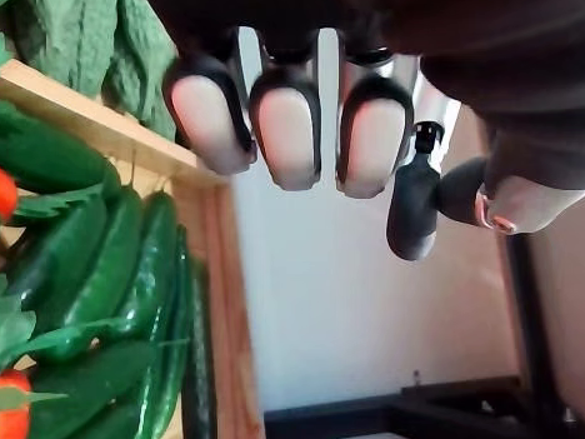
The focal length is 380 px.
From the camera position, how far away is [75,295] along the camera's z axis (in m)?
0.264

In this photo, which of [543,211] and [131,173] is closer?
[543,211]

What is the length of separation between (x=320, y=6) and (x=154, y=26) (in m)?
0.315

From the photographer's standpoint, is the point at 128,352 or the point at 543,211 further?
the point at 128,352

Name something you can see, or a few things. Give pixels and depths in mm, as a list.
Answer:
- cucumbers (114, 267): 298 mm

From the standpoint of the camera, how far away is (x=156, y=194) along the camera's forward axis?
15.28 inches

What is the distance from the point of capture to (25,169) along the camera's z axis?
0.255 metres

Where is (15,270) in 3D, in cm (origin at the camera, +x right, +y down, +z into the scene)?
(-15.3, 2.9, 23.2)

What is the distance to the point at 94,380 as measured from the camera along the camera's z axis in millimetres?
264

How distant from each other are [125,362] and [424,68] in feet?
1.000

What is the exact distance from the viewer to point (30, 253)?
245mm

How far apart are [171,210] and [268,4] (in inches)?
13.37

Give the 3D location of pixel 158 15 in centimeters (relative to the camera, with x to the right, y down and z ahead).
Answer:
(-2.7, -4.1, 8.4)

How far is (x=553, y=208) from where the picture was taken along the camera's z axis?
83 mm

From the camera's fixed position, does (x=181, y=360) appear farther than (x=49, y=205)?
Yes

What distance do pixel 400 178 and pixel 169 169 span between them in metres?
0.312

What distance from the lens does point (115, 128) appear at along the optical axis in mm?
307

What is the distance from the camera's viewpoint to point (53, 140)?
267 mm
